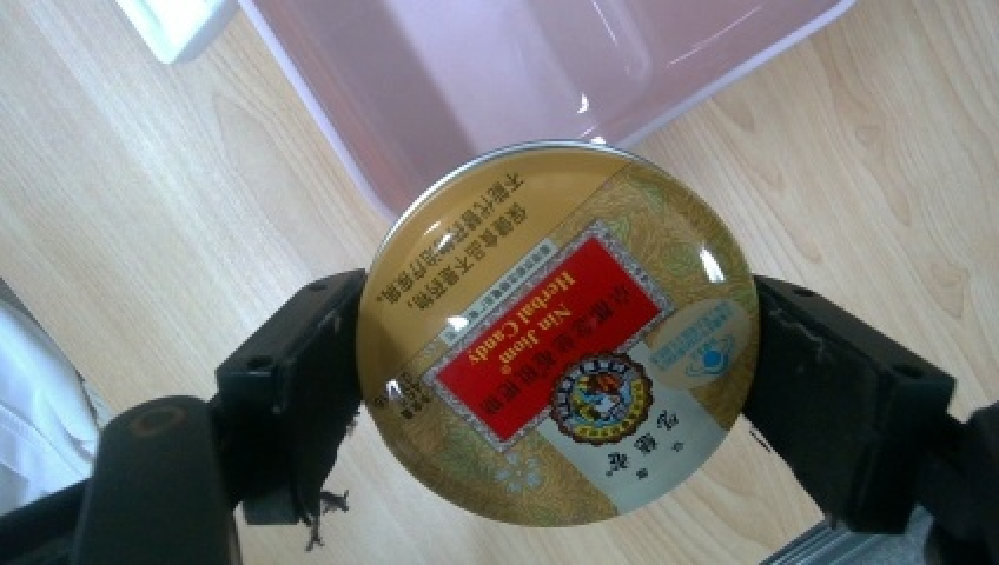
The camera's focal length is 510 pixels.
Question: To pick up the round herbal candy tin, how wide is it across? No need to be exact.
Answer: To grasp the round herbal candy tin, the gripper must open about 7 cm.

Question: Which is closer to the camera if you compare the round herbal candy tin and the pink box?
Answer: Comparing how far the round herbal candy tin and the pink box are from the camera, the nearer is the round herbal candy tin.

